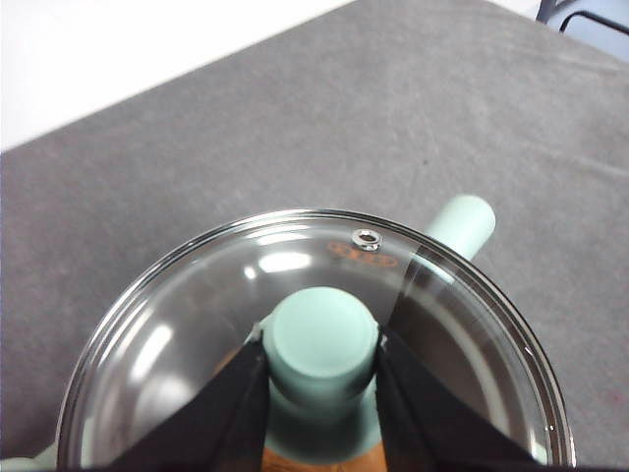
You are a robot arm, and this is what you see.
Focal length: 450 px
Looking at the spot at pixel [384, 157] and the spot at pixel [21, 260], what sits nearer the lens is the spot at pixel [21, 260].
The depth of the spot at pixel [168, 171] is forty-three centimetres.
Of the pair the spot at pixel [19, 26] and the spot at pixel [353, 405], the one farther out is the spot at pixel [19, 26].
